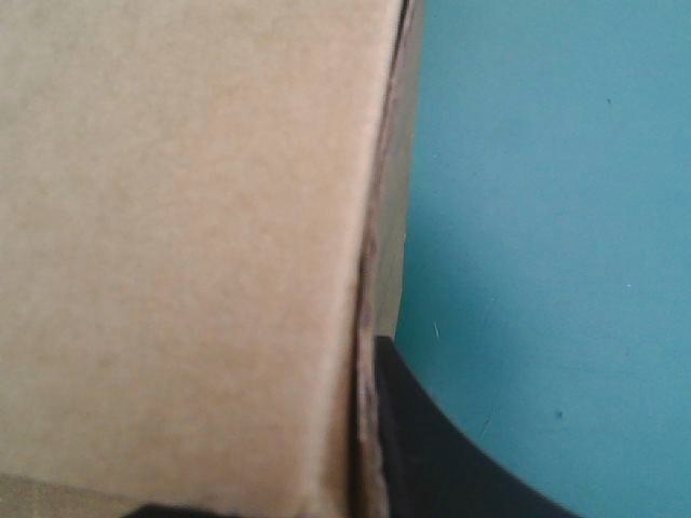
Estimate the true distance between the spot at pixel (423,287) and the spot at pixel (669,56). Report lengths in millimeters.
184 millimetres
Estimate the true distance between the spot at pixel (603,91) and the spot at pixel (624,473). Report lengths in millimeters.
203 millimetres
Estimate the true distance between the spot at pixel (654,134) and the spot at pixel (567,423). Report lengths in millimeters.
162 millimetres
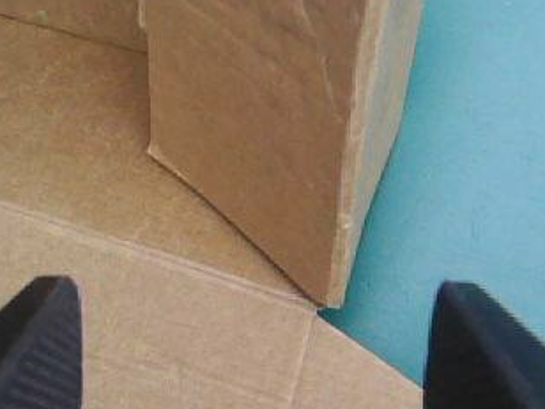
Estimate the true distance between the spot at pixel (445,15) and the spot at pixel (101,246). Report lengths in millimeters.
175 millimetres
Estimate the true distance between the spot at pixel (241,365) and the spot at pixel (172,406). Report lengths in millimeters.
30 millimetres
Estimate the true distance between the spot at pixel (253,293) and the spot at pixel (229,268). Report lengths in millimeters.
14 millimetres
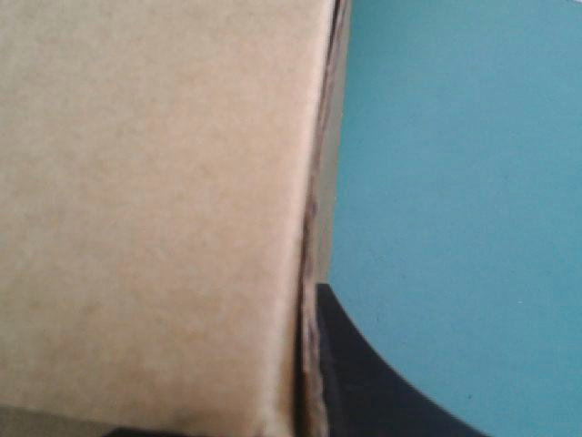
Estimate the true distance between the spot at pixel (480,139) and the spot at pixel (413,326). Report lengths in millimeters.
172 millimetres
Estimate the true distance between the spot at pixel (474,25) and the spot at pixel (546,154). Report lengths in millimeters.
148 millimetres
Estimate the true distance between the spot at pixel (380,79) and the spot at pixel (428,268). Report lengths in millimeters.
180 millimetres
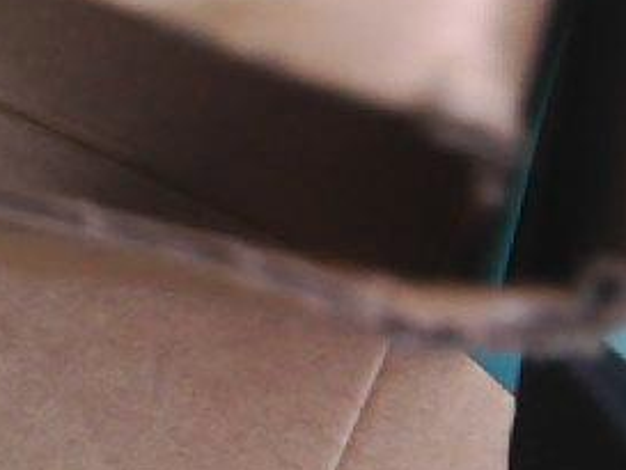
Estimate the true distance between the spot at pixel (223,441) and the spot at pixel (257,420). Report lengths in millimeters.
8 millimetres
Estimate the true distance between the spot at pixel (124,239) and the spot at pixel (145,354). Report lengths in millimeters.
24 millimetres
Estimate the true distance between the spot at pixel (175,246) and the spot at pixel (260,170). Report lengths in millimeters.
23 millimetres
